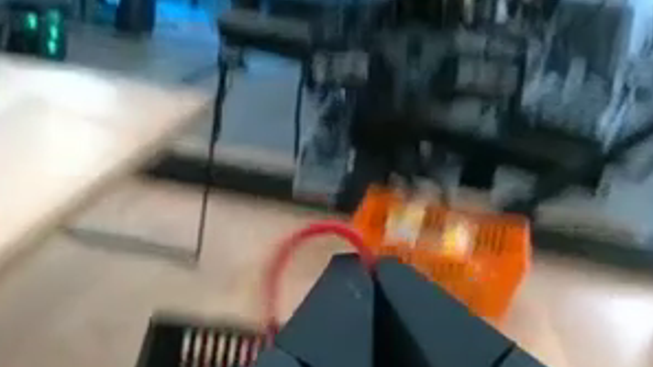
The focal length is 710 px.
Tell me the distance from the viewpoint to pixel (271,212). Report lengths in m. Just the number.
0.777
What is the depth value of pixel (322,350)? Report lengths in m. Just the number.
0.074
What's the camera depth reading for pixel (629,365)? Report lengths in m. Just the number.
0.578
